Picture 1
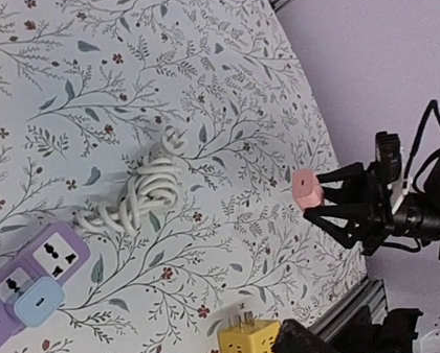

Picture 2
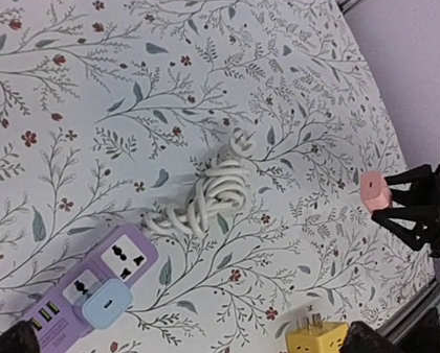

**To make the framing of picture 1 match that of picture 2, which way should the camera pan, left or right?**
left

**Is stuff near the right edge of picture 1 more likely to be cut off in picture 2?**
yes

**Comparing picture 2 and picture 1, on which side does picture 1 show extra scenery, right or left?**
right

